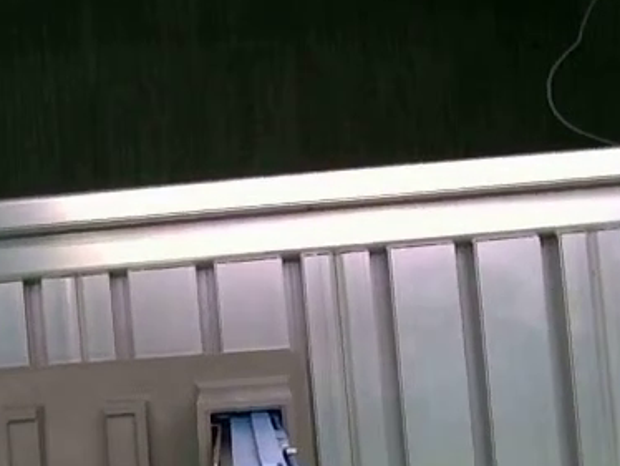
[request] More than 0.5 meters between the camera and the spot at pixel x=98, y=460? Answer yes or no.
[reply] No
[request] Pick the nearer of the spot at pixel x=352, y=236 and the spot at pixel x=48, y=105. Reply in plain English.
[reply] The spot at pixel x=352, y=236.
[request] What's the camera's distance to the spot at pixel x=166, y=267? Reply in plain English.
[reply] 0.296 meters.
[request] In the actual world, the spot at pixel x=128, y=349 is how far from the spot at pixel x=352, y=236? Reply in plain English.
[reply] Estimated: 0.115 meters.
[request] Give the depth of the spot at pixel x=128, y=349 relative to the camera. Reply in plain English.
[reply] Somewhere near 0.289 meters.
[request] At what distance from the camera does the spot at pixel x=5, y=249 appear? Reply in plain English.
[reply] Somewhere near 0.288 meters.
